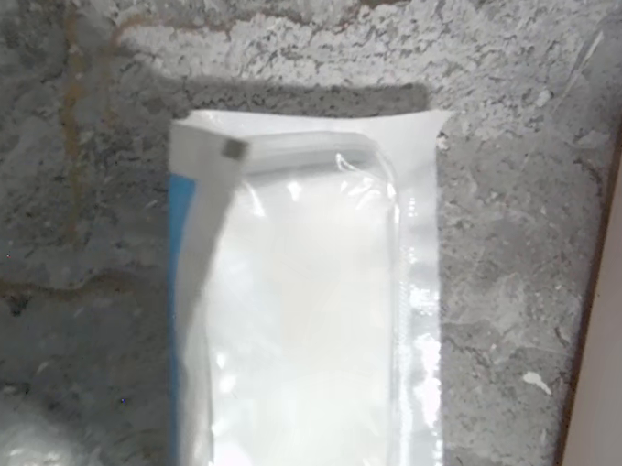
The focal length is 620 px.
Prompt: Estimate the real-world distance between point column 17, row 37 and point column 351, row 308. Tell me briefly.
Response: Approximately 90 mm.

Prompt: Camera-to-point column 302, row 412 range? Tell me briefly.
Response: Around 143 mm.

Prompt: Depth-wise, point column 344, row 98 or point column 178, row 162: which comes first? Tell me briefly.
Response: I'd say point column 178, row 162.

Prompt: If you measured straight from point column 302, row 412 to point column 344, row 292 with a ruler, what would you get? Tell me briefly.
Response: Best guess: 27 mm.

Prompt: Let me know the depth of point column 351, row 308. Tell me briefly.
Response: I'd say 147 mm.

